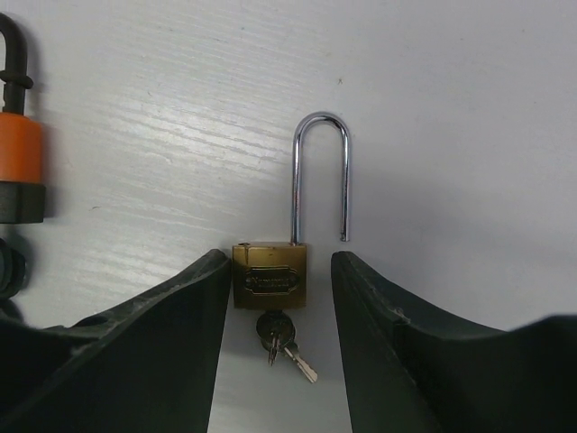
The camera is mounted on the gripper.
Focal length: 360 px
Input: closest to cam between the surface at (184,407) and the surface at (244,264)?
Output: It's the surface at (184,407).
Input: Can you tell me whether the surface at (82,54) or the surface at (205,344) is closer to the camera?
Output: The surface at (205,344), it seems.
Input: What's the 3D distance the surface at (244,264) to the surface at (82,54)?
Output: Roughly 4.3in in a straight line.
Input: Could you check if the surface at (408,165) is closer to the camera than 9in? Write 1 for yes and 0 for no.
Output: 1
